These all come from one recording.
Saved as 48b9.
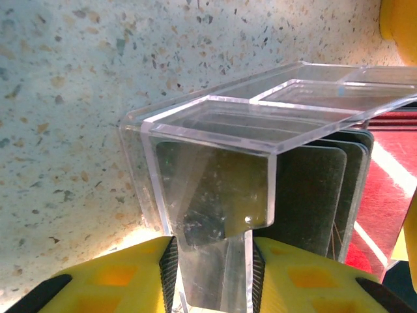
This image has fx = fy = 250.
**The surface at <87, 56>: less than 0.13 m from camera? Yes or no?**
yes

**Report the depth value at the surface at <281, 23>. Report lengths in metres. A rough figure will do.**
about 0.11 m

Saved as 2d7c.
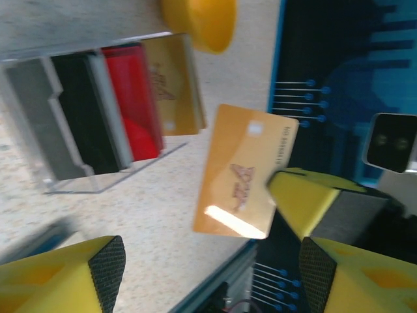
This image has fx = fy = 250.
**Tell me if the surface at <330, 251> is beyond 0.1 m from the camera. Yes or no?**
no

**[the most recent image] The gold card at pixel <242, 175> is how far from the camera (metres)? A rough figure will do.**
about 0.17 m

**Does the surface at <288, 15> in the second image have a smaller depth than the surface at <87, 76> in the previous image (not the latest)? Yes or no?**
no

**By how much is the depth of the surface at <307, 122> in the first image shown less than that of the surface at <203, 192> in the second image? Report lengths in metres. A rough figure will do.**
0.09 m

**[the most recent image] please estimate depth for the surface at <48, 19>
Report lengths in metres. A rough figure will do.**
about 0.19 m

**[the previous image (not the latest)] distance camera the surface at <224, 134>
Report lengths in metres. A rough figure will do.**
about 0.07 m

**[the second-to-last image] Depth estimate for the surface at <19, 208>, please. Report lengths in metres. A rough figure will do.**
about 0.07 m

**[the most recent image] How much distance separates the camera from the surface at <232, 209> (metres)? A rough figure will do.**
about 0.17 m

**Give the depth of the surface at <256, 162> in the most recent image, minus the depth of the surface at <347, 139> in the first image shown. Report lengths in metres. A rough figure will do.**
0.09 m

